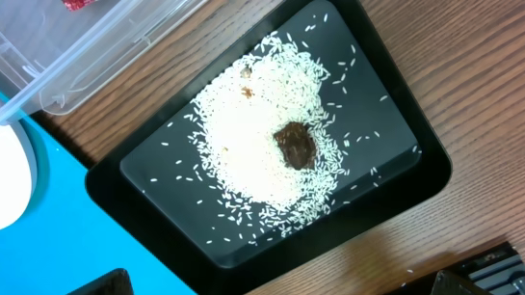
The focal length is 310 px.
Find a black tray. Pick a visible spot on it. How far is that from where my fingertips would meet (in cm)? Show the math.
Where the fingertips would meet: pixel (279, 287), depth ≈ 9.5 cm
Black tray: pixel (222, 268), depth ≈ 35.6 cm
Ahead = object depth - fingertip depth = 35.6 - 9.5 = 26.1 cm
Right of the fingertips ≈ -6.6 cm
Down from the fingertips ≈ 7.5 cm
Straight-line distance = √(ahead² + right² + down²) = √(26.1² + (-6.6)² + 7.5²) = 27.9 cm
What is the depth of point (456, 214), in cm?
30.9
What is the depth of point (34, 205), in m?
0.338
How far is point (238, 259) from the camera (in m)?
0.352
